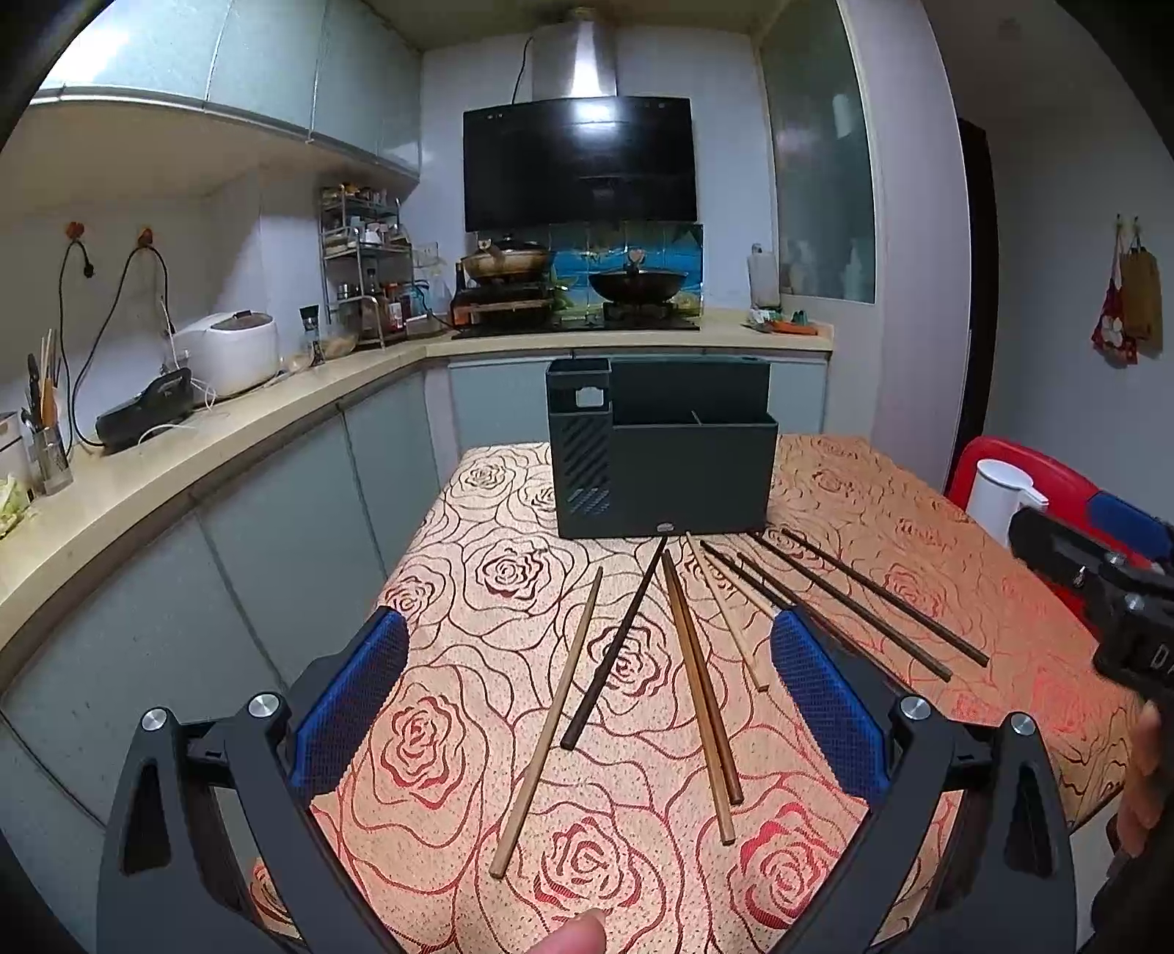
Someone wants to drag the pale chopstick located at (x=703, y=561) to the brown wooden chopstick located at (x=907, y=607). Do they drag it right or left in the picture?
right
Where is the dark utensil holder located at (x=658, y=445) relative to the brown wooden chopstick located at (x=907, y=607) in the image, left or right?
left
Looking at the gripper camera image, is the dark utensil holder located at (x=658, y=445) narrower than 48 cm? Answer yes or no.
Yes
With respect to the brown wooden chopstick located at (x=907, y=607), does the dark utensil holder located at (x=658, y=445) appear down or up in the frame?
up
Find the brown wooden chopstick located at (x=907, y=607) in the image. Is the light bamboo chopstick located at (x=666, y=561) to the right or left of it?
left
